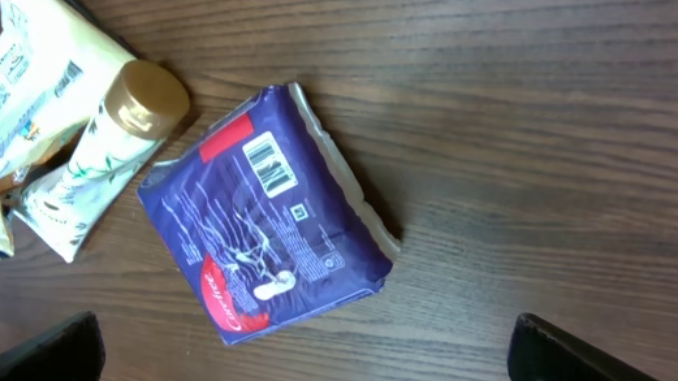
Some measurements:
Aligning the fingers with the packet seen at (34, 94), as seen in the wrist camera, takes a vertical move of 0.2 cm up.
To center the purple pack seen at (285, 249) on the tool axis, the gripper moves 1.1 cm left and 6.2 cm down.
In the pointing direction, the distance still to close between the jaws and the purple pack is 12.9 cm.
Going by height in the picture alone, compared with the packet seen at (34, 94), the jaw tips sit lower.
